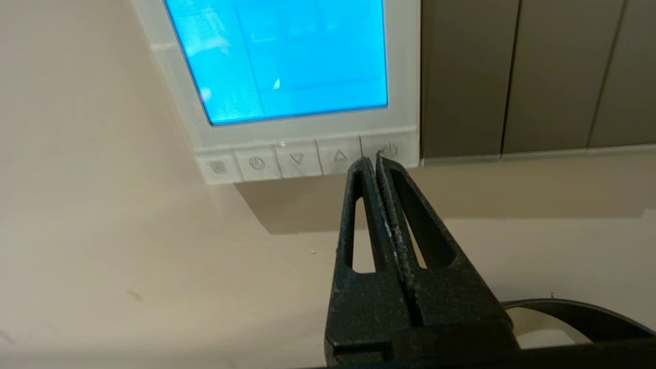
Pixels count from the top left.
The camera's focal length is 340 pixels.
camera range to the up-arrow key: 12 centimeters
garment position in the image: garment not found
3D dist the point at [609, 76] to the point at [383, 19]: 7 centimeters
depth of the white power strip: white power strip not found
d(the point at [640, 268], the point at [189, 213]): 23 centimeters
